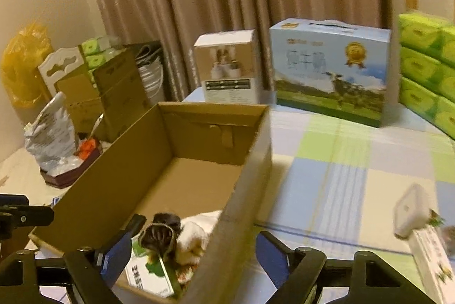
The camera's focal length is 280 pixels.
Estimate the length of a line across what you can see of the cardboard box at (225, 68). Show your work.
Actual size ≈ 14.7 cm
Opposite edges: (197, 71), (260, 66)
Size in pixels = sqrt((260 - 197)^2 + (71 - 66)^2) = 63 px
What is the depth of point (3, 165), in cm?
140.6
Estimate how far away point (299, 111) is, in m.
0.623
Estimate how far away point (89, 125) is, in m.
1.256
